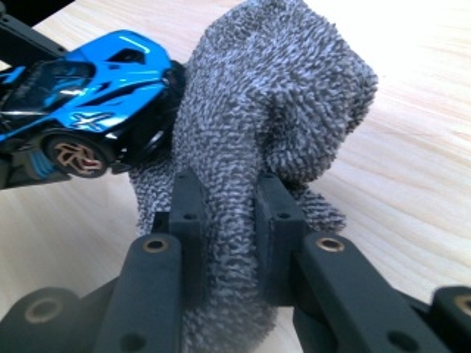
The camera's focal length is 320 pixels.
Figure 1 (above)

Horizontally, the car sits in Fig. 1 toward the left.
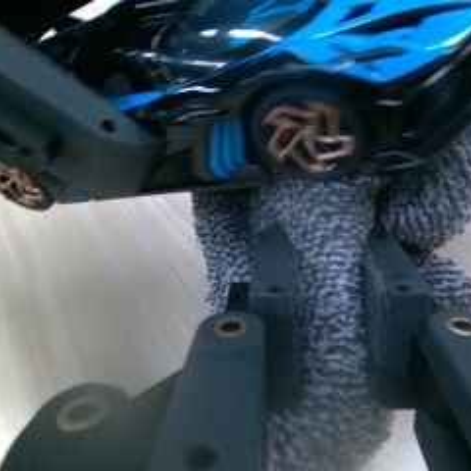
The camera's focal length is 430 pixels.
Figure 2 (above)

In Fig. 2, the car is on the right.
